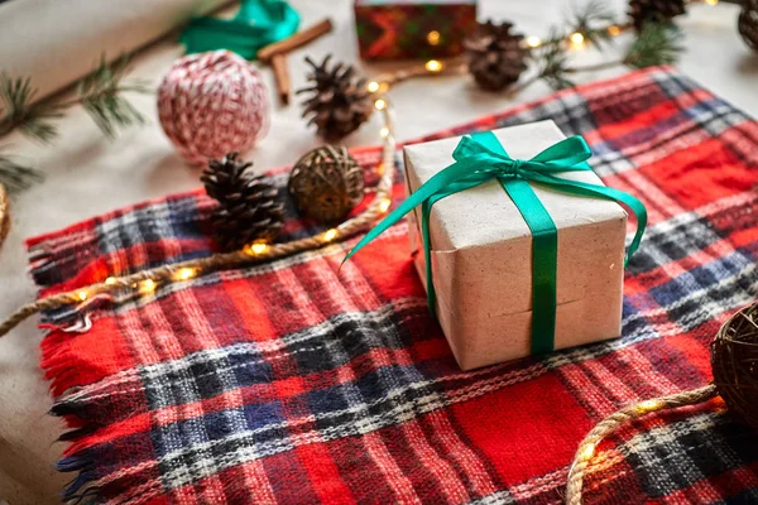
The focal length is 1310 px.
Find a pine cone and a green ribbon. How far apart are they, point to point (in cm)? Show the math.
Pine cone: at (241, 203), depth ~ 70.5 cm
Green ribbon: at (533, 212), depth ~ 61.1 cm
Gap across the image ~ 14.7 cm
Depth gap = 70.5 - 61.1 = 9.4 cm
Straight-line distance = sqrt(gap across the image**2 + depth gap**2) = sqrt(14.7**2 + 9.4**2) = 17.4 cm
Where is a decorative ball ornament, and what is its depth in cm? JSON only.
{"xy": [212, 105], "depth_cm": 75.7}
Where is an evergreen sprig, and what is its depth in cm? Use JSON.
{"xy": [636, 56], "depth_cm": 85.3}
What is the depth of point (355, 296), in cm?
68.7
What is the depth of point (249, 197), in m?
0.705
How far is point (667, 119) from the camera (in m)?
0.787
